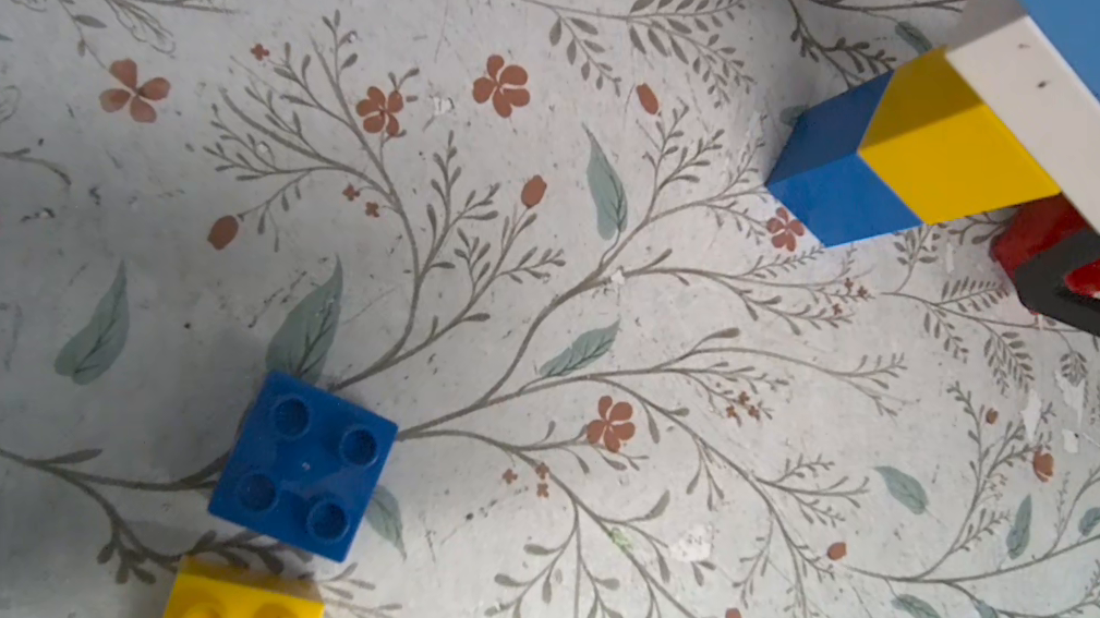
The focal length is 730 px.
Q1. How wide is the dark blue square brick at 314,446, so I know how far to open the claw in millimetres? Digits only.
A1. 31

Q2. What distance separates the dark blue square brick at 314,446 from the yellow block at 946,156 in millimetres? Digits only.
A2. 170

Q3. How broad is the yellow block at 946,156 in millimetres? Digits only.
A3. 41

